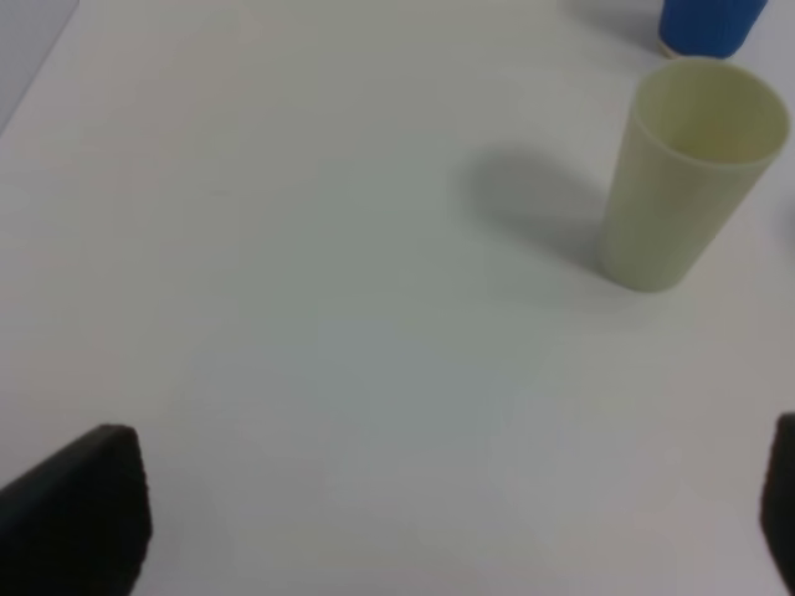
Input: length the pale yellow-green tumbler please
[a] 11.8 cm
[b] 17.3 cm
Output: [a]
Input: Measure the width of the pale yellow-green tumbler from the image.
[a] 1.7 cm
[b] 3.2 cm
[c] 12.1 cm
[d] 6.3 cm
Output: [d]
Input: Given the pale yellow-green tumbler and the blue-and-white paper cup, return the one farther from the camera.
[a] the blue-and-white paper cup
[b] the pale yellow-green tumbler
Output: [a]
